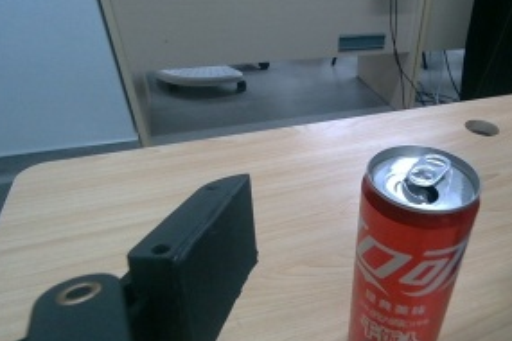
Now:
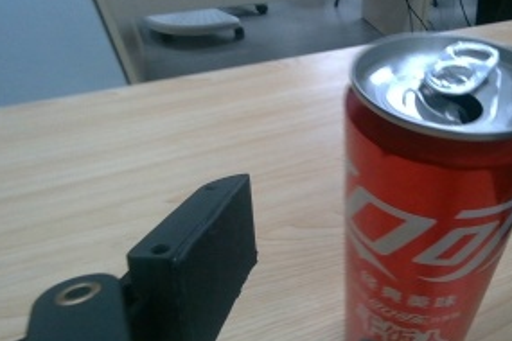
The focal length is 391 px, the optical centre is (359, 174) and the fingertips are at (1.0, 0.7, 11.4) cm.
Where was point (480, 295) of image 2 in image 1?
[443, 310]
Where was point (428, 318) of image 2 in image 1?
[408, 323]
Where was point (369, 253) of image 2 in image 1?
[371, 278]
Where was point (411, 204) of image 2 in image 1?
[398, 247]
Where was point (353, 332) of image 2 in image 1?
out of view
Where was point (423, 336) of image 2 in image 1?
[404, 337]
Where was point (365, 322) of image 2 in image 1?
[366, 328]
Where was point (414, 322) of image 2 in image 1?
[399, 325]
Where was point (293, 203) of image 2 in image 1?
[306, 247]
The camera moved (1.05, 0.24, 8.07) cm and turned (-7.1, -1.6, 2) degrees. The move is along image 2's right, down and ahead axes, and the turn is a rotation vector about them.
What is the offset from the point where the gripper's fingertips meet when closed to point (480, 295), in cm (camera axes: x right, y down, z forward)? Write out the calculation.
Match in image 1: (443, 310)
Lens distortion: small
With the camera's turn undone = (443, 310) rotated by (7.1, 1.6, -2) degrees = (455, 255)
Disparity in y = 255 − 295 = -40 px
Pixels from centre = 255 − 174 = 81 px
Depth = (focal length × move down − pixels from centre × move ahead) ÷ disparity = (391 × 0.24 − 81 × 8.07) ÷ (-40) = (93.84 − 653.67) ÷ (-40) = -559.83 ÷ (-40) = 14.0 cm
Right of the camera = (x − centre x) × depth ÷ focal length = (480 − 359) × 14.0 ÷ 391 = 4.3 cm
Down from the camera = (y − centre y) × depth ÷ focal length = (295 − 174) × 14.0 ÷ 391 = 4.3 cm
Offset = (right, down, depth) − fingertips = (4.3, 4.3, 14.0) − (1.0, 0.7, 11.4) = (3.3, 3.6, 2.6) cm
Would the fingertips close on that exact spot? no
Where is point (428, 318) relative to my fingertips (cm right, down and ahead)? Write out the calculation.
Match in image 1: (408, 323)
Lens distortion: small
With the camera's turn undone = (408, 323) rotated by (7.1, 1.6, -2) degrees = (421, 268)
Disparity in y = 268 − 318 = -50 px
Pixels from centre = 268 − 174 = 94 px
Depth = (focal length × move down − pixels from centre × move ahead) ÷ disparity = (391 × 0.24 − 94 × 8.07) ÷ (-50) = (93.84 − 758.58) ÷ (-50) = -664.74 ÷ (-50) = 13.3 cm
Right of the camera = (x − centre x) × depth ÷ focal length = (428 − 359) × 13.3 ÷ 391 = 2.3 cm
Down from the camera = (y − centre y) × depth ÷ focal length = (318 − 174) × 13.3 ÷ 391 = 4.9 cm
Offset = (right, down, depth) − fingertips = (2.3, 4.9, 13.3) − (1.0, 0.7, 11.4) = (1.3, 4.2, 1.9) cm
Would the fingertips close on that exact spot? no
